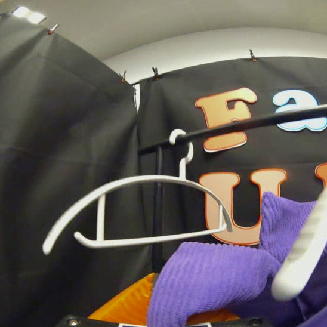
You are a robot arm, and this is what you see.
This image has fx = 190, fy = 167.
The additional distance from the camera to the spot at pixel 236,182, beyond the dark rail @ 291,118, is 43.3 cm.
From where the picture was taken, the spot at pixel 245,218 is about 58.9 cm away.
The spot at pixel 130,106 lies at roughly 94.3 cm from the camera.
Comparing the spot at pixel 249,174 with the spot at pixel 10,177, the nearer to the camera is the spot at pixel 10,177.
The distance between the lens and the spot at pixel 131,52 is 190.8 cm.
